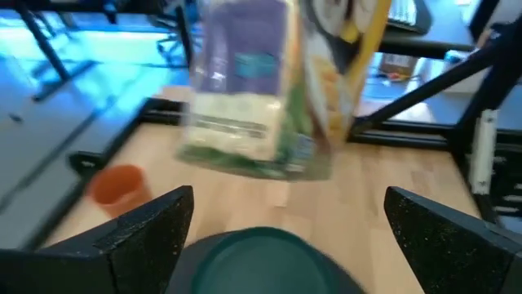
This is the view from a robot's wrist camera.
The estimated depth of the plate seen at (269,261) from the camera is 38.2 centimetres.
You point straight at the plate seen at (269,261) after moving 0.2 centimetres left and 22.7 centimetres down.
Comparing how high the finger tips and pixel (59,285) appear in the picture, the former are higher.
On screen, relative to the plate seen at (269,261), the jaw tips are higher.
